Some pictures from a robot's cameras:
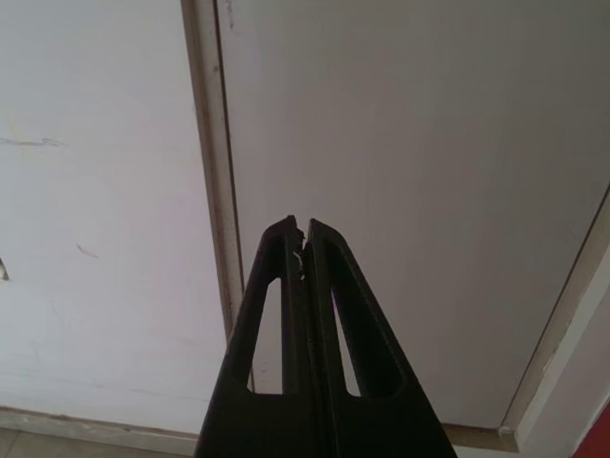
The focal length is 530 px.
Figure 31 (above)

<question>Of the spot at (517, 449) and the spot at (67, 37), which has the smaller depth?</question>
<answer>The spot at (67, 37)</answer>
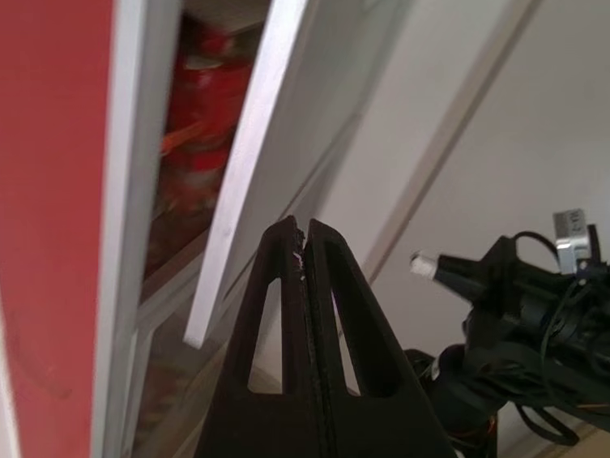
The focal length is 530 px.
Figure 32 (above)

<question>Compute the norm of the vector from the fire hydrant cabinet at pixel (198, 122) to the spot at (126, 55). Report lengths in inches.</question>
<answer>Approximately 9.8 inches</answer>
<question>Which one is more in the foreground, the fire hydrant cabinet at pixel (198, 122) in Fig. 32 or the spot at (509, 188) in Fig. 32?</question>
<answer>The fire hydrant cabinet at pixel (198, 122) in Fig. 32</answer>
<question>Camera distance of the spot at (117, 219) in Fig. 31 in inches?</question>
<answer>Approximately 31.5 inches</answer>
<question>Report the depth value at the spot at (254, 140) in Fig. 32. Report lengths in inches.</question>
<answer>Approximately 14.9 inches</answer>
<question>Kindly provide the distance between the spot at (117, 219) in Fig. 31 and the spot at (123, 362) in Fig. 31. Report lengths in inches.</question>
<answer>Approximately 14.4 inches</answer>
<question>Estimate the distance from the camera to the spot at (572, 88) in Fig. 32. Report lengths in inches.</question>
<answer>Approximately 33.8 inches</answer>
